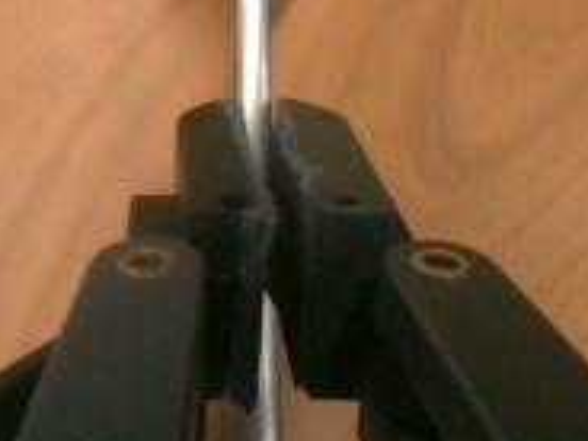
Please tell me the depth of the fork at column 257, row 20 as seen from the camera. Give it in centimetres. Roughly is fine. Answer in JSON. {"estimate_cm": 11}
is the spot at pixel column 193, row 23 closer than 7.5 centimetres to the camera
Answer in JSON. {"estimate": false}
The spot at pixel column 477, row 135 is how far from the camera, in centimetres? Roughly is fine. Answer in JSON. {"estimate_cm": 14}
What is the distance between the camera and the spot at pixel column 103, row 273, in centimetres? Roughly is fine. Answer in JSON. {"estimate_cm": 8}
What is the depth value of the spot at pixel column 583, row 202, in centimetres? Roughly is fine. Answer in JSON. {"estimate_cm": 14}
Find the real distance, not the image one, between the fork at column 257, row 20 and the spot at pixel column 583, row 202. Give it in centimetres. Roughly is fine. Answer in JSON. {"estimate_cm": 7}
